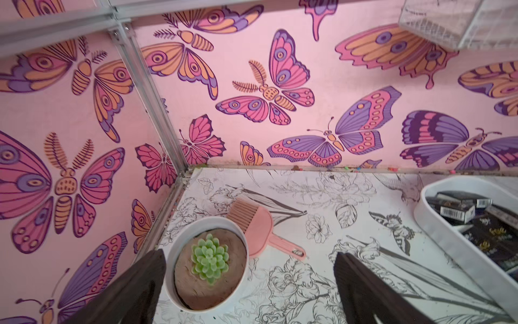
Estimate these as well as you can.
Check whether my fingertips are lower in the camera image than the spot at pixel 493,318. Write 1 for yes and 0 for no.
0.

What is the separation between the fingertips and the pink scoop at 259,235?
318 millimetres.

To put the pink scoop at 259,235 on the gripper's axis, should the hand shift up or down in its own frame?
Down.

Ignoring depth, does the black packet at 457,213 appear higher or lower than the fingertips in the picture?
Higher.

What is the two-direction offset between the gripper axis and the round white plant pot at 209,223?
Left: 75 millimetres, down: 154 millimetres.

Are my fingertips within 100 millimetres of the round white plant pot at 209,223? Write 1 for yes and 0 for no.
0

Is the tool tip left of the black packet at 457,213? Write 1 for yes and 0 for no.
1

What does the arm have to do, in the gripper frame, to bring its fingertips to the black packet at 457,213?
Right: 375 millimetres, down: 144 millimetres, forward: 191 millimetres.

